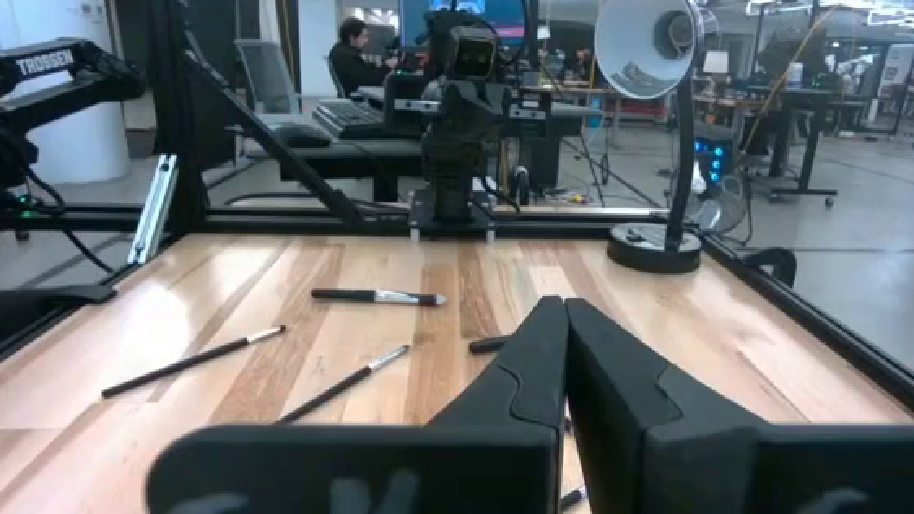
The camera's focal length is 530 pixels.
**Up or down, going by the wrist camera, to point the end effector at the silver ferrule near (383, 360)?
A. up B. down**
B

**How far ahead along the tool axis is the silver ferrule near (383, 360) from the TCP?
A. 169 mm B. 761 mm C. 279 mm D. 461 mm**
C

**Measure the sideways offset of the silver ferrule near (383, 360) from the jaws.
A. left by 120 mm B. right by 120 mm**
A

